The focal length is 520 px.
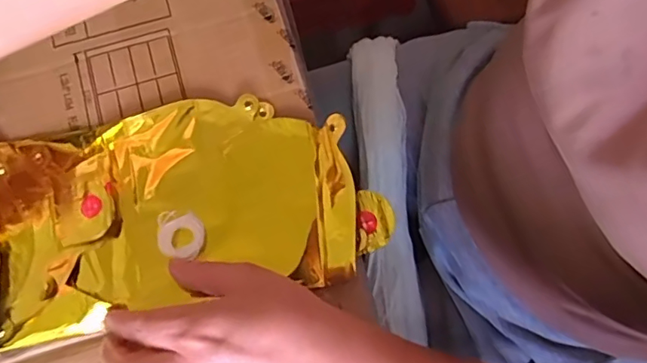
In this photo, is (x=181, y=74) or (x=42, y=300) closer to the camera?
(x=42, y=300)

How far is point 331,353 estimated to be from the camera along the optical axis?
277mm

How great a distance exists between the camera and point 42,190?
0.363 meters

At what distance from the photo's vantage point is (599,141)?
0.263 m

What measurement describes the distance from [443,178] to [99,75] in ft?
0.961

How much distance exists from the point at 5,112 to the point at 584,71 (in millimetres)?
376

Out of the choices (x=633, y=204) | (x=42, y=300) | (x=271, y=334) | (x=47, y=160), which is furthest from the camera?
(x=47, y=160)

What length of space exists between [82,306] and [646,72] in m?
0.340

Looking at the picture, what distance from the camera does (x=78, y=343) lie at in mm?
336

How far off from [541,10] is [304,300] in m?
0.200

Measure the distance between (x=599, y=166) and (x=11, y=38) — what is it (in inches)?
12.17

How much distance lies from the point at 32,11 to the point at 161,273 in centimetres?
17.2

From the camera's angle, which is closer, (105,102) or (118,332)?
(118,332)

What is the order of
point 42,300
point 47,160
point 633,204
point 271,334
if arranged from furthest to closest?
point 47,160 → point 42,300 → point 271,334 → point 633,204

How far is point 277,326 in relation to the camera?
0.280 m

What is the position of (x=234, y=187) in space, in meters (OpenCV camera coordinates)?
(-0.061, 0.004, 0.359)

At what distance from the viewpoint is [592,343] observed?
16.10 inches

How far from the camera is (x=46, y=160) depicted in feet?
1.205

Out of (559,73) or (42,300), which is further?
(42,300)

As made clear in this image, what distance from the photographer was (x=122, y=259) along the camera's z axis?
0.354 m

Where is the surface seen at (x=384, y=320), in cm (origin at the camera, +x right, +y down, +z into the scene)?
(5.9, 13.3, 50.0)

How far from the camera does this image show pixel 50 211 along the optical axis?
0.358 metres

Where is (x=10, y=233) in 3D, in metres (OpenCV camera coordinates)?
(-0.211, 0.035, 0.353)
